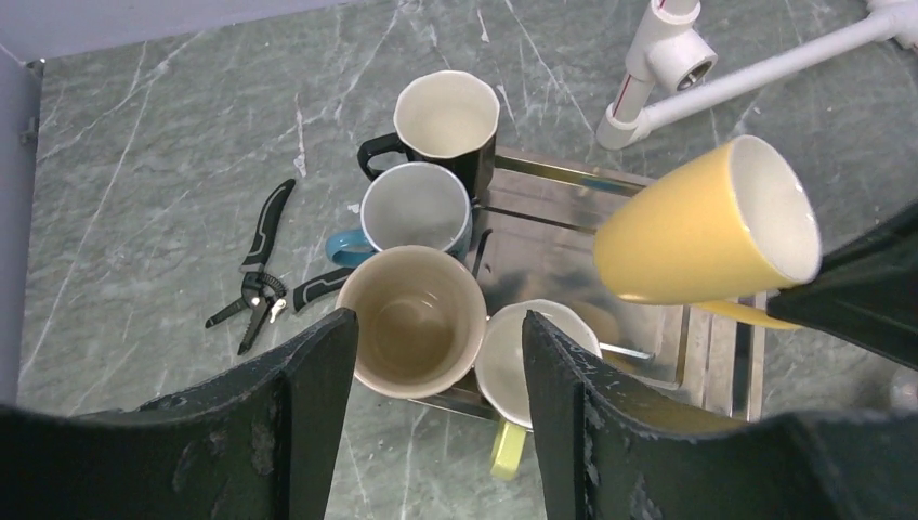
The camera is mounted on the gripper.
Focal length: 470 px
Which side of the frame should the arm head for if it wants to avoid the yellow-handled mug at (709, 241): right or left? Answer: Left.
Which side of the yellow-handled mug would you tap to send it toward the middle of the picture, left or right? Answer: Right.
